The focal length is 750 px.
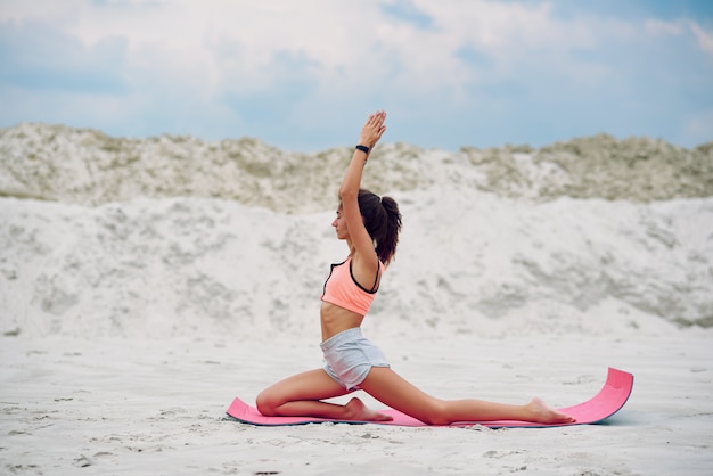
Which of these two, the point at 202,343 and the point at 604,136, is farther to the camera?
the point at 604,136

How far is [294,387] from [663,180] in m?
14.6

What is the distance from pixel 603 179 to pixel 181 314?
35.6 ft

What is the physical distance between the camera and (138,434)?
3418 mm

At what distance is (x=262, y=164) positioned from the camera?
16828 mm

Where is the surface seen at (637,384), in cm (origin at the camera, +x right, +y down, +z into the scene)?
(191, 99, 509)

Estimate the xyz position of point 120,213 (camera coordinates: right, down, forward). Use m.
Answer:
(-3.60, -0.37, 11.40)

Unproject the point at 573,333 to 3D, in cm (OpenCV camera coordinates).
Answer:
(290, 127, 1002)

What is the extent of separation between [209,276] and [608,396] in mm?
7484

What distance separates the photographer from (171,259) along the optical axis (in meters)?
10.8

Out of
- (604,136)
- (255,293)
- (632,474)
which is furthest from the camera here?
(604,136)

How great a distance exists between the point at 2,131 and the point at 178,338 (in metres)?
9.95

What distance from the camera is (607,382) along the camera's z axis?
158 inches

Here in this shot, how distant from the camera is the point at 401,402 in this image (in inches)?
145

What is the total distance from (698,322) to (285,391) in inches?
342

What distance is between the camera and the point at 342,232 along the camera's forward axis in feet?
12.6

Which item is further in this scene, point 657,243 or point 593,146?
point 593,146

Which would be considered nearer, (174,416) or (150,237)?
(174,416)

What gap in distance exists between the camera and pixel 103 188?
52.4ft

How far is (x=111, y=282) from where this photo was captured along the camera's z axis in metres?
10.3

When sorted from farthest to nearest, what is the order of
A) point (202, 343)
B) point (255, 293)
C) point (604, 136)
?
point (604, 136) → point (255, 293) → point (202, 343)

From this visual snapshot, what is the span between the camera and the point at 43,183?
1584 cm

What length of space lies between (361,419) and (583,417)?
111 cm
